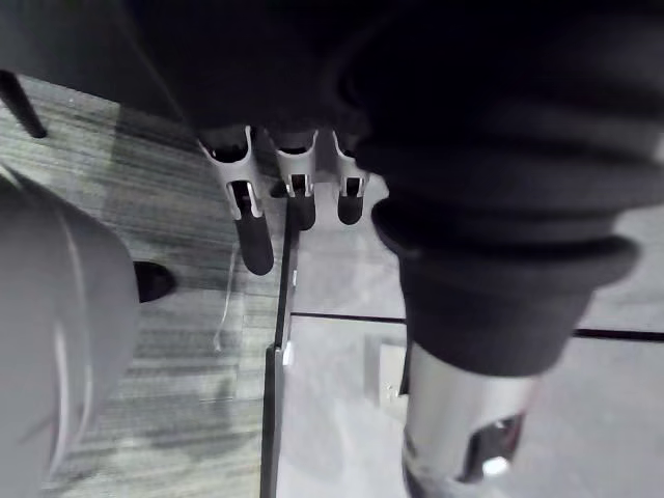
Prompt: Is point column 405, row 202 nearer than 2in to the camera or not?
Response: no

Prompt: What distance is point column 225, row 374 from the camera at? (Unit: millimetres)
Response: approx. 594mm

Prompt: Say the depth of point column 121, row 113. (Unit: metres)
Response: approx. 0.552m

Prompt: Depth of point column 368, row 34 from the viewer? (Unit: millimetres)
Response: approx. 63mm

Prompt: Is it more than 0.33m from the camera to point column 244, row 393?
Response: yes

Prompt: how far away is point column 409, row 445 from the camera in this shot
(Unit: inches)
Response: approx. 4.4in

